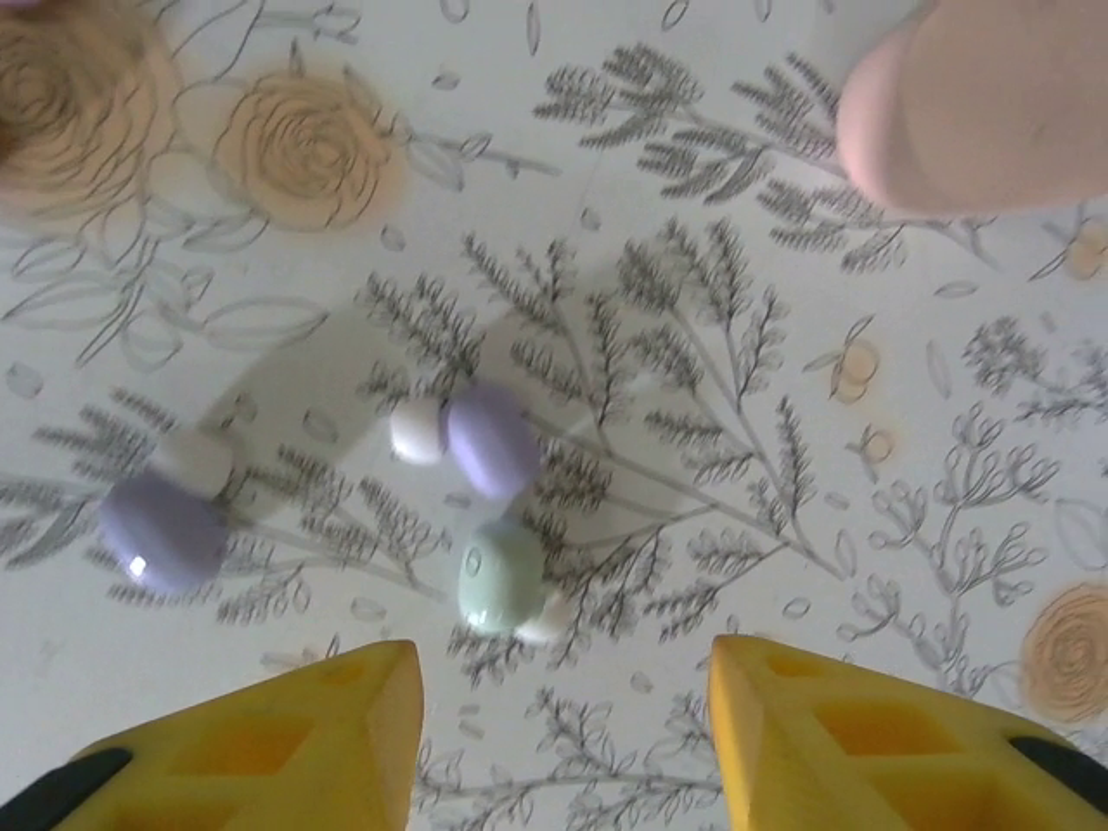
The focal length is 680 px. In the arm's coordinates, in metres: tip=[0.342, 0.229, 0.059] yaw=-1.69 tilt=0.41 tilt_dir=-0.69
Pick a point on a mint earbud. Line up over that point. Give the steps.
Mint earbud: pixel (502, 577)
Going straight down, the gripper lands at: (518, 581)
Gap right in the image ≈ -0.003 m
Gap up in the image ≈ 0.001 m
Image right, in the arm's axes = (cos(yaw), sin(yaw)) = (cos(-1.69), sin(-1.69)) = (-0.119, -0.993)
Image up, in the arm's axes = (-sin(yaw), cos(yaw)) = (0.993, -0.119)
Move = gap right · image right + gap up · image up = -0.003 · (-0.119, -0.993) + 0.001 · (0.993, -0.119) = (0.001, 0.003) m
New position = tip + move = (0.342, 0.229) + (0.001, 0.003) = (0.343, 0.232) m
Distance to move = √(0.001² + 0.003²) = 0.003 m
Lined up before moving (within 0.02 m)? 0.003 < 0.02, so yes
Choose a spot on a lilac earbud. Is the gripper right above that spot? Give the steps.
Lilac earbud: pixel (492, 437)
Going straight down, the gripper lands at: (518, 581)
Gap right in the image ≈ -0.006 m
Gap up in the image ≈ 0.030 m
Image right, in the arm's axes = (cos(yaw), sin(yaw)) = (cos(-1.69), sin(-1.69)) = (-0.119, -0.993)
Image up, in the arm's axes = (-sin(yaw), cos(yaw)) = (0.993, -0.119)
Move = gap right · image right + gap up · image up = -0.006 · (-0.119, -0.993) + 0.030 · (0.993, -0.119) = (0.031, 0.002) m
New position = tip + move = (0.342, 0.229) + (0.031, 0.002) = (0.373, 0.231) m
Distance to move = √(0.031² + 0.002²) = 0.031 m
Lined up (within 0.02 m)? 0.031 ≥ 0.02, so no
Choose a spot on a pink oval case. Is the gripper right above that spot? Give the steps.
Pink oval case: pixel (979, 104)
Going straight down, the gripper lands at: (518, 581)
Gap right in the image ≈ 0.081 m
Gap up in the image ≈ 0.086 m
Image right, in the arm's axes = (cos(yaw), sin(yaw)) = (cos(-1.69), sin(-1.69)) = (-0.119, -0.993)
Image up, in the arm's axes = (-sin(yaw), cos(yaw)) = (0.993, -0.119)
Move = gap right · image right + gap up · image up = 0.081 · (-0.119, -0.993) + 0.086 · (0.993, -0.119) = (0.076, -0.091) m
New position = tip + move = (0.342, 0.229) + (0.076, -0.091) = (0.418, 0.138) m
Distance to move = √(0.076² + (-0.091)²) = 0.119 m
Lined up (within 0.02 m)? 0.119 ≥ 0.02, so no
